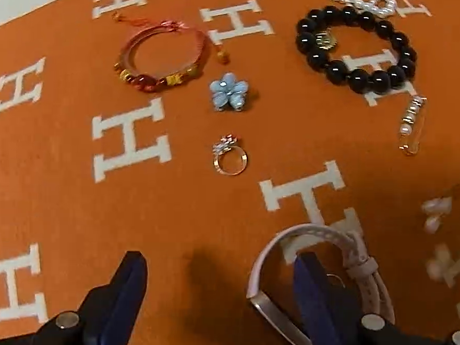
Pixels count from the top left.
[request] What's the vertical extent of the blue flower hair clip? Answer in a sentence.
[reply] In this pose, the height of the blue flower hair clip is 1.8 cm.
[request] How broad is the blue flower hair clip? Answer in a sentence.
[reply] The width across the blue flower hair clip works out to 2.0 cm.
